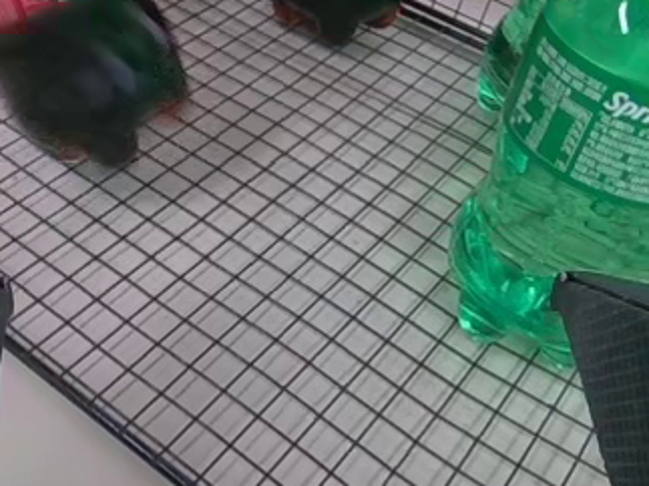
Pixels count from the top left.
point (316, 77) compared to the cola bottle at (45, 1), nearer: cola bottle at (45, 1)
